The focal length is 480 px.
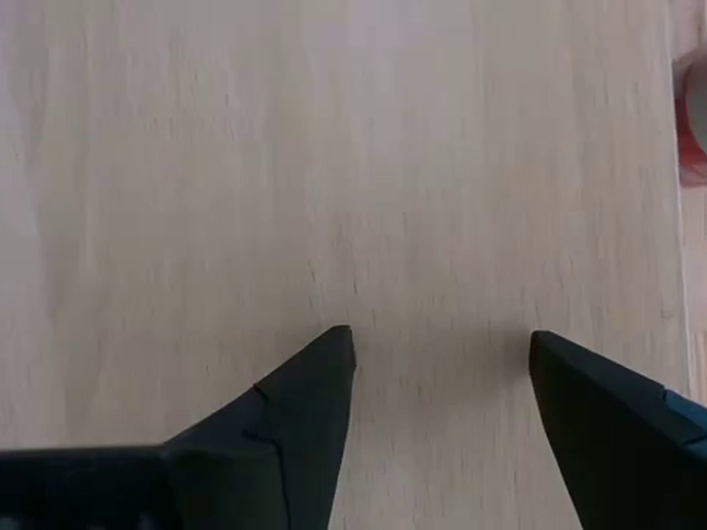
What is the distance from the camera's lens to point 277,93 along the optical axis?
111 mm

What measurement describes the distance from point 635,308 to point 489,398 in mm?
40

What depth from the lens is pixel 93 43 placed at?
11.5cm

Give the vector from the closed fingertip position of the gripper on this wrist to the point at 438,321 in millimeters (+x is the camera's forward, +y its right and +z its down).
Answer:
(2, -3, -5)

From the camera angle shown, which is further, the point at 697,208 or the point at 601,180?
the point at 697,208

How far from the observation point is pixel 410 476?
112 millimetres

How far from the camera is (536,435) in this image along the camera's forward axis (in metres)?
0.108

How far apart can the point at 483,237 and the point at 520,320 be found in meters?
0.021

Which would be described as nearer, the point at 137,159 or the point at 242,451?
the point at 242,451

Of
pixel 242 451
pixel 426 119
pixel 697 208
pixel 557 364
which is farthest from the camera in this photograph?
pixel 697 208

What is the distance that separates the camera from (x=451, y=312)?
10.9 centimetres

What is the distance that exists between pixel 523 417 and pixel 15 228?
0.425 feet

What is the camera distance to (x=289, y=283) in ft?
0.377

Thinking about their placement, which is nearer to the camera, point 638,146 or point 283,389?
point 283,389

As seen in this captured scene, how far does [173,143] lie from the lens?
11.5 cm

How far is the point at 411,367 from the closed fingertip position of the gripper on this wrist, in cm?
1.2

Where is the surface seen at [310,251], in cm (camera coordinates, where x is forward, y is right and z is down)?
(11.3, -1.0, -0.3)

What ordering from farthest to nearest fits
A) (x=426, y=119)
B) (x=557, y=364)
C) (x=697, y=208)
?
(x=697, y=208)
(x=426, y=119)
(x=557, y=364)

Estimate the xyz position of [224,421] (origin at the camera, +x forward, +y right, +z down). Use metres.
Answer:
(0.066, -0.017, 0.021)

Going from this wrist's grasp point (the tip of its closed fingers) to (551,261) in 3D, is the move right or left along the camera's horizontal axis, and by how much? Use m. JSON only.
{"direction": "right", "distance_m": 0.022}

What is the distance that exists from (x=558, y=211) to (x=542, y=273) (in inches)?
0.58

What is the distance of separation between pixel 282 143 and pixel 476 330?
0.062 m

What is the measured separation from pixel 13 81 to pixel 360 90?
0.265 feet

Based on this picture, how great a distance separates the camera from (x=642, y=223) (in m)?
0.103

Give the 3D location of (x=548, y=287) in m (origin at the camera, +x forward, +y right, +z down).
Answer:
(0.106, 0.045, 0.005)

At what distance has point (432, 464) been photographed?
0.366 feet

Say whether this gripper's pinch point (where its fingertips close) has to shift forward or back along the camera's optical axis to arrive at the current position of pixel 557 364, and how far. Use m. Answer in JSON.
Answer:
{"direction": "back", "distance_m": 0.020}
